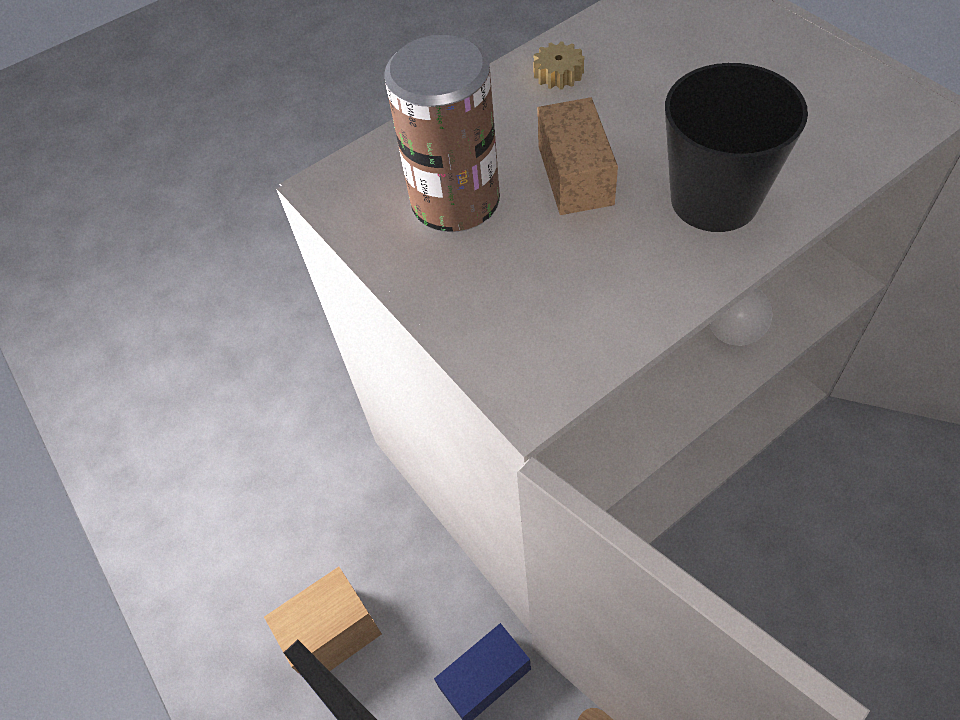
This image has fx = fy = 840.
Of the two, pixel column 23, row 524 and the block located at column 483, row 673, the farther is pixel column 23, row 524.
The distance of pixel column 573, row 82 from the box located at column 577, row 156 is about 128 mm.
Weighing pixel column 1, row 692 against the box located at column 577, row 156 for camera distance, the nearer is the box located at column 577, row 156.
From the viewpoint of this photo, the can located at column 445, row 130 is 519 mm away.
